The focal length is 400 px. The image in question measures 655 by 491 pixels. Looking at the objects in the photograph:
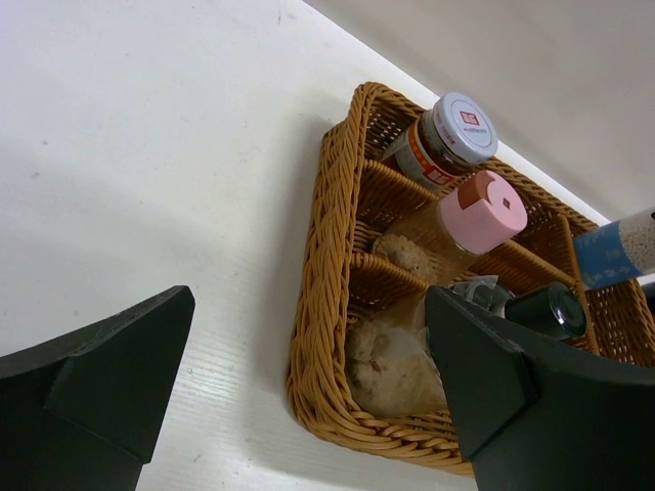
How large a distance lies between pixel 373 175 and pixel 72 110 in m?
0.210

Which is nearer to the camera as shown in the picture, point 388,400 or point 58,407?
point 58,407

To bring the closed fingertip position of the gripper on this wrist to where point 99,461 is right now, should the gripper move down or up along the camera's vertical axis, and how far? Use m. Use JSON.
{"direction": "down", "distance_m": 0.032}

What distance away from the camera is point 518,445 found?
0.261 feet

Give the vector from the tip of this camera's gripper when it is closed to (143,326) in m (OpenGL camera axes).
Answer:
(-0.045, -0.005, 0.037)

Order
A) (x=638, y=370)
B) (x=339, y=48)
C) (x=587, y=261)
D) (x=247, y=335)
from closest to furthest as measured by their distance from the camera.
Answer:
(x=638, y=370), (x=247, y=335), (x=587, y=261), (x=339, y=48)

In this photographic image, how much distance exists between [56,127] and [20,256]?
0.296 ft

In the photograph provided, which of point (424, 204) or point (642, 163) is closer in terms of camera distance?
point (424, 204)

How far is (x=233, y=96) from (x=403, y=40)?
0.295m

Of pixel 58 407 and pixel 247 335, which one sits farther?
pixel 247 335

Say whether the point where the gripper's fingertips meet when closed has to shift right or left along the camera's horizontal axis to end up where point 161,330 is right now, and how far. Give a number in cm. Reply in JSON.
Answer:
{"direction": "left", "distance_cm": 4.5}

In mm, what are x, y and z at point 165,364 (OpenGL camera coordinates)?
(-49, -36, -127)

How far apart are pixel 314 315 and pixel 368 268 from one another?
0.044 metres

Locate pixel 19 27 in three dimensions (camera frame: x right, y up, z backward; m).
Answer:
(-0.201, 0.150, -0.266)

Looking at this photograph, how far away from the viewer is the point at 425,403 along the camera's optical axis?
0.207 meters

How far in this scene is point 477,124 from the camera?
31.6 cm

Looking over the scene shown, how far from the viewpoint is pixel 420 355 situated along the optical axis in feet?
0.641

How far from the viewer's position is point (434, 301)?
14.2 centimetres

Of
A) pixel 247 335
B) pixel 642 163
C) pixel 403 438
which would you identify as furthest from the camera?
pixel 642 163

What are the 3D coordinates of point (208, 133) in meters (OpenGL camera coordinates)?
(-0.086, 0.091, -0.308)

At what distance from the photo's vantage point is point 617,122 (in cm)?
55.8

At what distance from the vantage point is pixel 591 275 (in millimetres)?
410

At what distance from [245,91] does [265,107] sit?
2.2 centimetres

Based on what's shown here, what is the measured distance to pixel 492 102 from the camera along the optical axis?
569mm

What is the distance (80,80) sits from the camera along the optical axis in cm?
27.1

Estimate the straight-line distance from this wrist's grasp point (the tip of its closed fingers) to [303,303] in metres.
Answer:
0.123

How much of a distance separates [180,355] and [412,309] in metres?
0.120
